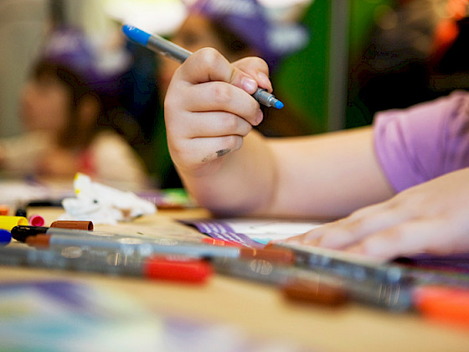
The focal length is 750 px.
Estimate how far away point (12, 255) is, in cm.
41.9
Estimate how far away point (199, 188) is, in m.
0.649
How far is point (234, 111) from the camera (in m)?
0.550
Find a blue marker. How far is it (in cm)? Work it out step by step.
Pixel: (182, 55)
Opposite edges: (124, 27), (281, 106)
Apparent size = sqrt((281 - 124)^2 + (106 - 27)^2) = 176 px
Physical size ≈ 13.5 cm
Depth = focal length * physical size / apparent size = 750 * 13.5 / 176 = 57.5 cm
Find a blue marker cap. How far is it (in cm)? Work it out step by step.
Pixel: (136, 34)
Opposite edges: (122, 27), (147, 40)
Apparent size = sqrt((147 - 122)^2 + (40 - 27)^2) = 28 px
Physical size ≈ 2.2 cm
Depth = focal length * physical size / apparent size = 750 * 2.2 / 28 = 58.9 cm
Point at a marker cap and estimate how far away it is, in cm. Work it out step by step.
Pixel: (177, 269)
Opposite edges: (143, 267), (212, 271)
Apparent size = sqrt((212 - 143)^2 + (271 - 267)^2) = 69 px
Physical size ≈ 3.6 cm
Depth = focal length * physical size / apparent size = 750 * 3.6 / 69 = 39.1 cm
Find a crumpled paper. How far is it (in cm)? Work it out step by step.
Pixel: (103, 203)
Opposite edges: (63, 199), (156, 209)
Apparent size = sqrt((156 - 63)^2 + (209 - 199)^2) = 94 px
Physical size ≈ 7.4 cm
Depth = focal length * physical size / apparent size = 750 * 7.4 / 94 = 59.0 cm
